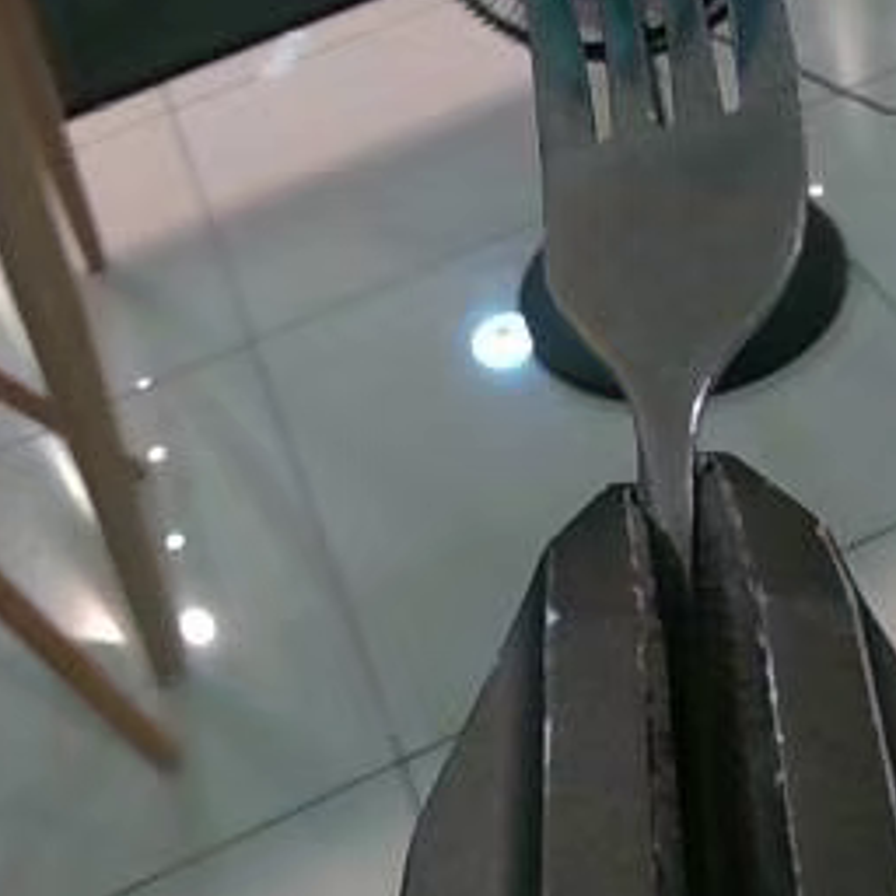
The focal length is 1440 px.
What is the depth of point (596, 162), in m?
0.129
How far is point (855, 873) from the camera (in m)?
0.068
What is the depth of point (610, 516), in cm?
9.6
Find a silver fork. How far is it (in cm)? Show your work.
Pixel: (677, 197)
Edges: (539, 127), (797, 101)
Span in pixels = √((797 - 539)² + (127 - 101)²) = 259 px
Physical span ≈ 2.4 cm
Distance = focal length · physical span / span in pixels = 1440 · 2.4 / 259 = 13.3 cm
